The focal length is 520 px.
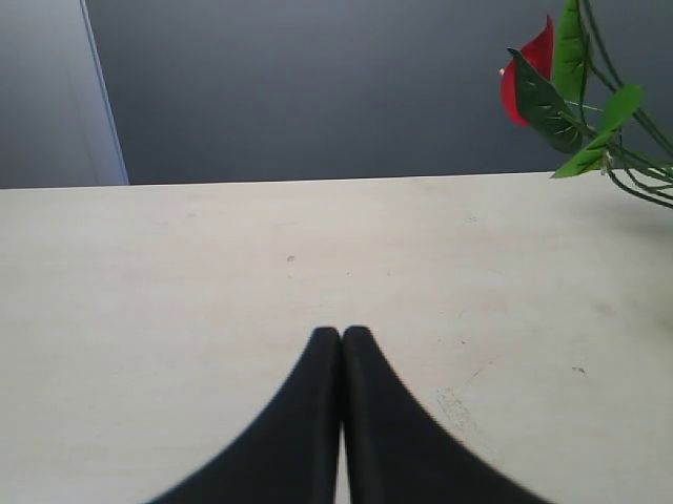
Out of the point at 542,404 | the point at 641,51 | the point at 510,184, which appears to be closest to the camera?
the point at 542,404

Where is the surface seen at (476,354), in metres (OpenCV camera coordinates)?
(0.110, 0.098, 0.403)

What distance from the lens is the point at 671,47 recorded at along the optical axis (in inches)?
38.49

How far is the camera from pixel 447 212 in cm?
61.7

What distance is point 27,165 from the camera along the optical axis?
102.6cm

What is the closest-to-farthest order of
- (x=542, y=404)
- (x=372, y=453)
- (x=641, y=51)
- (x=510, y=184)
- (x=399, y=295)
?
(x=372, y=453), (x=542, y=404), (x=399, y=295), (x=510, y=184), (x=641, y=51)

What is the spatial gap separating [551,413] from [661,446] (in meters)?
0.07

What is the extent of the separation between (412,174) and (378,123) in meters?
0.14

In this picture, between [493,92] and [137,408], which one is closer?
[137,408]

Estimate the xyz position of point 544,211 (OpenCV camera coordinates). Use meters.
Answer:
(0.248, -0.020, 0.615)

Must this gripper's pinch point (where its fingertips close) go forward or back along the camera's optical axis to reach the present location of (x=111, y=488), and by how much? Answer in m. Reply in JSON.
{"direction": "forward", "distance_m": 0.187}

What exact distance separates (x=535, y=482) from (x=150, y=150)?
955 millimetres

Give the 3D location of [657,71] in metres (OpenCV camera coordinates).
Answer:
(0.614, -0.298, 0.993)

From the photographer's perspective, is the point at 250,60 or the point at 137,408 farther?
the point at 250,60

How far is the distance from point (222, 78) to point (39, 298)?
63.2 cm

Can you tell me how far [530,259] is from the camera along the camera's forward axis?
52.3cm

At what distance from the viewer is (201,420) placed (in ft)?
1.15

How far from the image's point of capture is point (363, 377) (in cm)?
9.1

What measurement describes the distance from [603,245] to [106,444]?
1.611 ft

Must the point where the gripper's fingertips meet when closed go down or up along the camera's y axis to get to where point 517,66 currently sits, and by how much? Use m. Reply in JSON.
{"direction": "up", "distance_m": 0.183}

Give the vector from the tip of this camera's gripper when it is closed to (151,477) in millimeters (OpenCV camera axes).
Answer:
(-111, 117, 192)

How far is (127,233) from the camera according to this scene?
57.9 centimetres

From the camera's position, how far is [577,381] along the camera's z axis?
37.6 cm

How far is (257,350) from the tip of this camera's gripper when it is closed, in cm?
30.4

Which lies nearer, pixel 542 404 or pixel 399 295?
pixel 542 404

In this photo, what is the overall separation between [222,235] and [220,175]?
21.29 inches

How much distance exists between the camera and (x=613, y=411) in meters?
0.35
